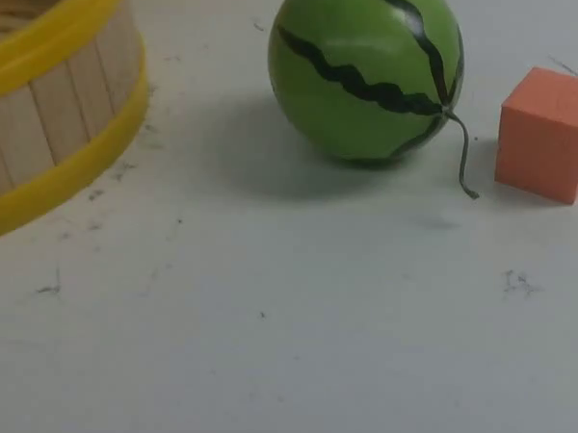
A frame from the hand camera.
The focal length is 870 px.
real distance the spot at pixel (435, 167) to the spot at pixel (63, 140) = 14 cm
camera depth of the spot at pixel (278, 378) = 29 cm
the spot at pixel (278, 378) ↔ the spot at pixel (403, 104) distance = 11 cm
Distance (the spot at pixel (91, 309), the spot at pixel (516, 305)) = 15 cm
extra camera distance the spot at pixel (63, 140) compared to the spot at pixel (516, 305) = 6 cm
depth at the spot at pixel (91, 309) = 32 cm
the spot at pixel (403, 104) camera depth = 33 cm
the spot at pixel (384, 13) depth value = 32 cm
